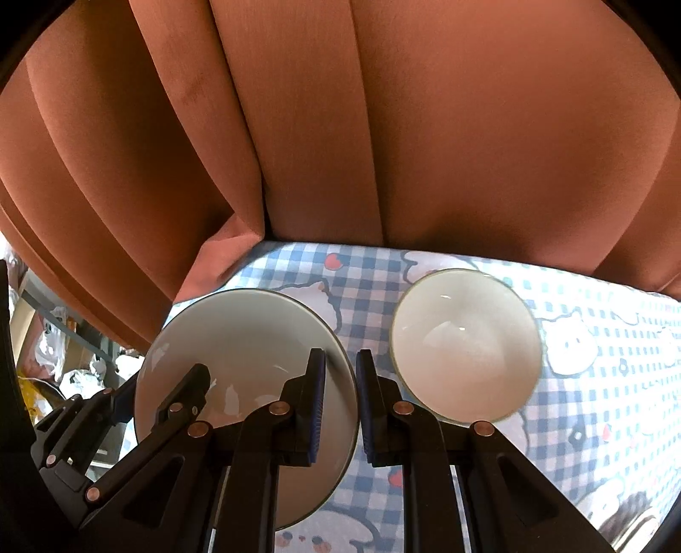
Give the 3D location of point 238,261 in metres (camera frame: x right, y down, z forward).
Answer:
(-0.119, -0.036, 0.296)

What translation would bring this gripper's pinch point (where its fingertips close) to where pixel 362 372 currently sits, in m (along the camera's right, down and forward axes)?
(0.009, -0.005, -0.029)

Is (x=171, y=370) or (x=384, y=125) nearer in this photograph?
(x=171, y=370)

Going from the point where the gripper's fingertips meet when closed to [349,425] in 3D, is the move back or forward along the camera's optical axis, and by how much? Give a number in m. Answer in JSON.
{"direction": "back", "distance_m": 0.034}

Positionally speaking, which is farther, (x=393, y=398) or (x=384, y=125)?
(x=384, y=125)

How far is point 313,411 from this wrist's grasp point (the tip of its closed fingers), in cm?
5.3

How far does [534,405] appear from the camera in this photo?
0.618 feet

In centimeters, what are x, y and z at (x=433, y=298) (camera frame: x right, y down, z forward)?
(7.6, 0.6, 20.3)

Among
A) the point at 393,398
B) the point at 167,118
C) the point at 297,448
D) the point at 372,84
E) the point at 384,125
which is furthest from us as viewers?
the point at 167,118

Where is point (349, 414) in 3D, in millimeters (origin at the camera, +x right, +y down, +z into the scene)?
(4, 50, 99)

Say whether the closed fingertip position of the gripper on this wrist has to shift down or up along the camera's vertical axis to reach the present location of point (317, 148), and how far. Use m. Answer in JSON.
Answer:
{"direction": "up", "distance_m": 0.153}

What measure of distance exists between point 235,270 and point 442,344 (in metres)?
0.246

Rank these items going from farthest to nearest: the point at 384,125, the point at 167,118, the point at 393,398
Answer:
the point at 167,118, the point at 384,125, the point at 393,398

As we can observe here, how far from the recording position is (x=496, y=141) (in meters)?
0.165

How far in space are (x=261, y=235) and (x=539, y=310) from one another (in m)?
0.326

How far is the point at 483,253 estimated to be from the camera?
292mm

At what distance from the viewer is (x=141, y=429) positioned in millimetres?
100

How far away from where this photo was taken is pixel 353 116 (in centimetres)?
16.4

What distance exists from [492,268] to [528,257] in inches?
2.50

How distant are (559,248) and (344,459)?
344 millimetres

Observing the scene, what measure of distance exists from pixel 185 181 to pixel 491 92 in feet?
1.180

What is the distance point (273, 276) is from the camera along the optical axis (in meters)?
0.302

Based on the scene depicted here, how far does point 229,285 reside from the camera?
0.303m

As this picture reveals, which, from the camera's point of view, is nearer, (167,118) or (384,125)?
(384,125)

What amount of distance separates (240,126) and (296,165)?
0.061 metres

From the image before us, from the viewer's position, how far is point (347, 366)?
4.10 inches

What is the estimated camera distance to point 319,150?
0.631 feet
